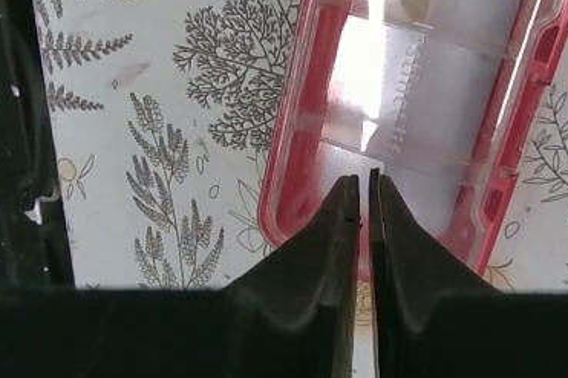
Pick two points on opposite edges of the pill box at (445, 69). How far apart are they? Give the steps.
Real span ≈ 6.8 cm
Edge pixels: (295, 39), (543, 90)
Span in the image = √((543 - 295)² + (90 - 39)²) = 253 px
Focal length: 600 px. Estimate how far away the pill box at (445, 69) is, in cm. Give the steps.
Depth = focal length · real span / span in the image = 600 · 6.8 / 253 = 16.1 cm
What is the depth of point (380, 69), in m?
0.175
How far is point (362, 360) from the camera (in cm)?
10.1
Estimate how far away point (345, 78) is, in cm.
17.8
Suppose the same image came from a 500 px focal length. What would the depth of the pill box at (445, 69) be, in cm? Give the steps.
Depth = focal length · real span / span in the image = 500 · 6.8 / 253 = 13.4 cm
